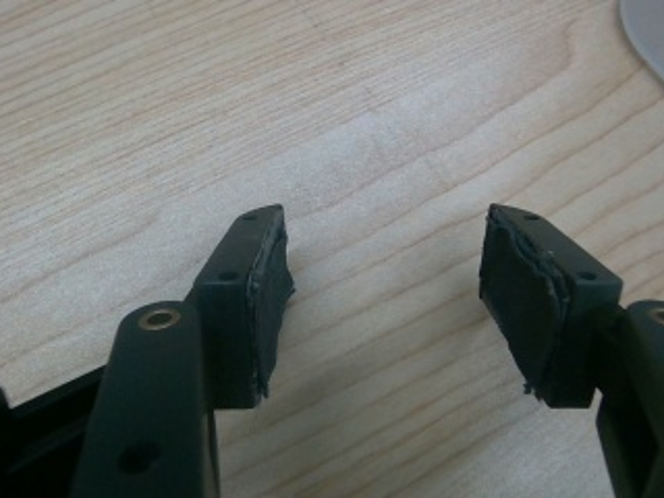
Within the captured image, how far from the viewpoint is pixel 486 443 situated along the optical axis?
9.8 cm

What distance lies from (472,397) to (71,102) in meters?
0.127

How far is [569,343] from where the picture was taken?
2.79 inches

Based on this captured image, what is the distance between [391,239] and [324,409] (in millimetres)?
43

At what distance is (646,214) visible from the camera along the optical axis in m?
0.115

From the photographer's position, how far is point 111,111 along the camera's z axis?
0.402ft

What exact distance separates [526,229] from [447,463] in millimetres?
53

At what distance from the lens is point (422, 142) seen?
0.397 feet

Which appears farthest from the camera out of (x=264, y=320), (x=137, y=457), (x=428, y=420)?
(x=428, y=420)

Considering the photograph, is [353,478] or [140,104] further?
[140,104]

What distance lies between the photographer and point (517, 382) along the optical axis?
0.333ft

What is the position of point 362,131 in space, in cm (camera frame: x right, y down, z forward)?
(0.8, -3.2, 12.2)

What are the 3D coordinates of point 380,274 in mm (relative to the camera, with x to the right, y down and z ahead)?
(12, 6, 109)

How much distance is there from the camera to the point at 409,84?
0.127 metres

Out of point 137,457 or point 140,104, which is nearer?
point 137,457

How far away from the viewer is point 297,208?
11.4 cm

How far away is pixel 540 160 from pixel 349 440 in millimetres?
87

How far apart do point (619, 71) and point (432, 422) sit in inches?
4.55

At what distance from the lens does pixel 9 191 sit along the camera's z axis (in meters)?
0.115

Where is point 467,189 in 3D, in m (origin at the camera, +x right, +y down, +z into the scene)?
(0.036, -0.016, 0.117)

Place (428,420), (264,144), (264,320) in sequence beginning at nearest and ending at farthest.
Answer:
(264,320) < (428,420) < (264,144)

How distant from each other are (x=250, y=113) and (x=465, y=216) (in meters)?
0.064
